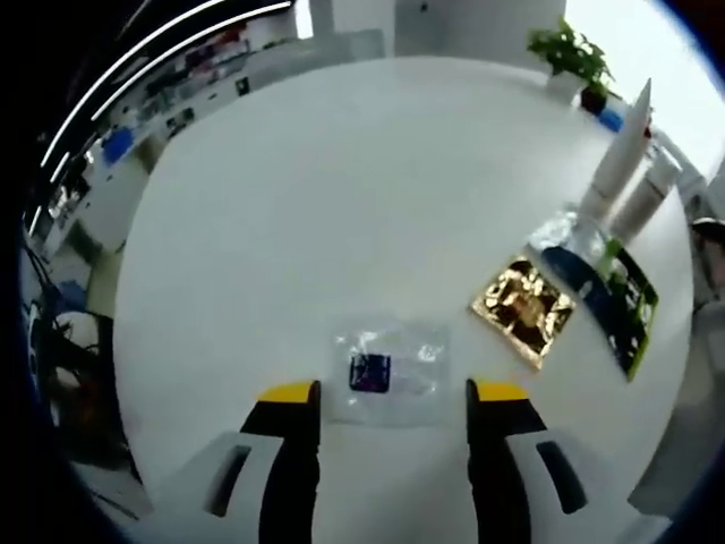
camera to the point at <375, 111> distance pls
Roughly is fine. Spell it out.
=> Twelve inches.
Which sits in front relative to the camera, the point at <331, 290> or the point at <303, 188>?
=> The point at <331, 290>.
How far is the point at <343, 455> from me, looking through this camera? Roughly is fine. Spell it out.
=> Four inches.
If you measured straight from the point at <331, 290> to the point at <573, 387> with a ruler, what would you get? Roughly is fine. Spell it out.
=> Seven inches.
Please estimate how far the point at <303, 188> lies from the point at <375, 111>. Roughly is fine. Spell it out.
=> Eight inches.
